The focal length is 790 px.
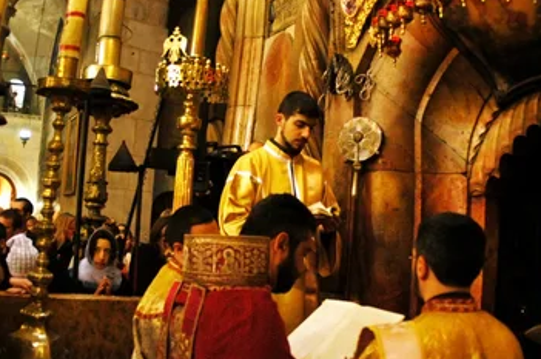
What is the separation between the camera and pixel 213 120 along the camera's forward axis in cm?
1087

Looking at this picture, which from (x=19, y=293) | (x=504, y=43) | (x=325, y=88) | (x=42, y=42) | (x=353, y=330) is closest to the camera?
(x=353, y=330)

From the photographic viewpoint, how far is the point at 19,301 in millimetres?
4140

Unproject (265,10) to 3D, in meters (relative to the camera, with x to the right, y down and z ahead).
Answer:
(-0.06, -2.21, 10.53)

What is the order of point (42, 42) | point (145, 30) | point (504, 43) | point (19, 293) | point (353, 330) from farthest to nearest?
point (42, 42)
point (145, 30)
point (504, 43)
point (19, 293)
point (353, 330)

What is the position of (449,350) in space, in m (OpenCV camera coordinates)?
(0.55, 0.52, 2.39)

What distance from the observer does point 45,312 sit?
3943mm

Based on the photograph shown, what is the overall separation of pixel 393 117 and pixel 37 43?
1743 centimetres

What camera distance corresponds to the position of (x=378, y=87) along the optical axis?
6.86 metres

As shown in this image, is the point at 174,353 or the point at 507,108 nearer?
the point at 174,353

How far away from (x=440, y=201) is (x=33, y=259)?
11.4 ft

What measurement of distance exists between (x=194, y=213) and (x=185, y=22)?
1257 cm

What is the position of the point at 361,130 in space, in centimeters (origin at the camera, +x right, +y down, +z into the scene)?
(77, -42, 678)

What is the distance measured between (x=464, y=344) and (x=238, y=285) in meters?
0.73

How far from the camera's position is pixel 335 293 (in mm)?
6779

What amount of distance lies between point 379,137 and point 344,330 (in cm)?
357

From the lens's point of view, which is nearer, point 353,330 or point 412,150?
point 353,330

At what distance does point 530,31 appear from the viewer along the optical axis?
5.69 metres

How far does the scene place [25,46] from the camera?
73.6 ft

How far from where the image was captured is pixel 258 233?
8.94 ft

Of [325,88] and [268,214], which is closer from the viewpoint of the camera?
[268,214]

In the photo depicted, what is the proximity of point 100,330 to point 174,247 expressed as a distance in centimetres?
130

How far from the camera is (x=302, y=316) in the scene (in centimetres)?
491
